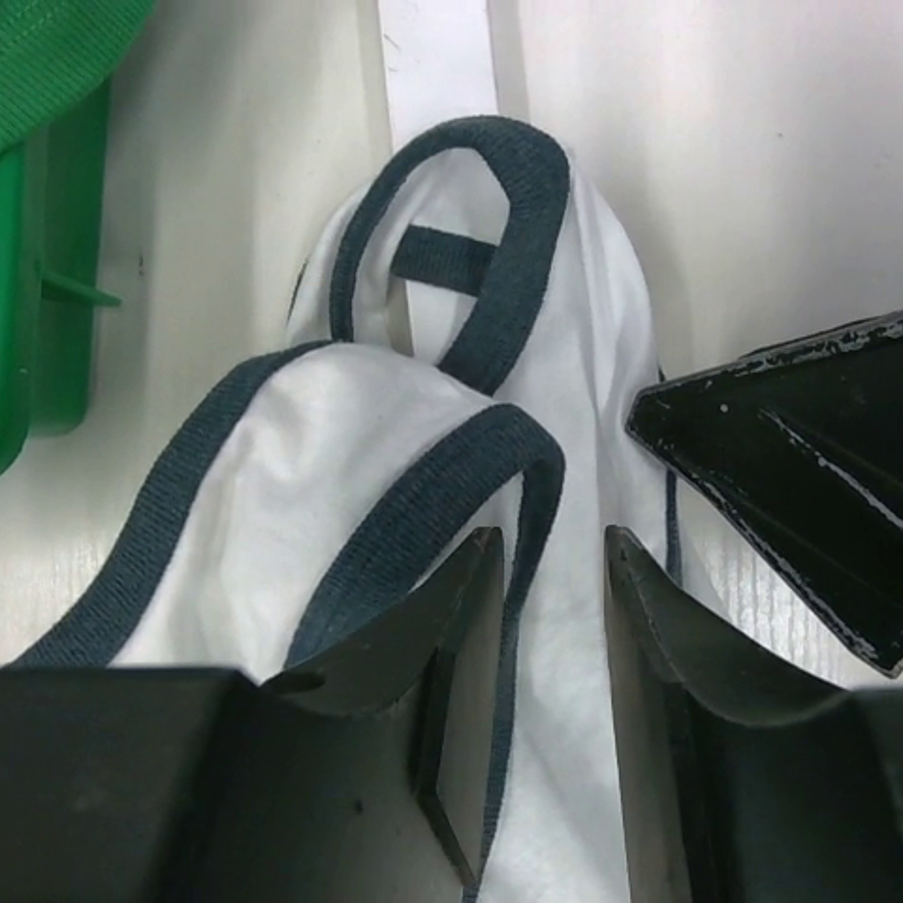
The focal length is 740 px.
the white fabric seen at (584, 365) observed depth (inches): 7.1
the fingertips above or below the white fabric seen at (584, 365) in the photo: below
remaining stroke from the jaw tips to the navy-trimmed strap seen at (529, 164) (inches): 2.9
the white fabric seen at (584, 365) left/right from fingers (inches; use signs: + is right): +0.3
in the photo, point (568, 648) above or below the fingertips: below
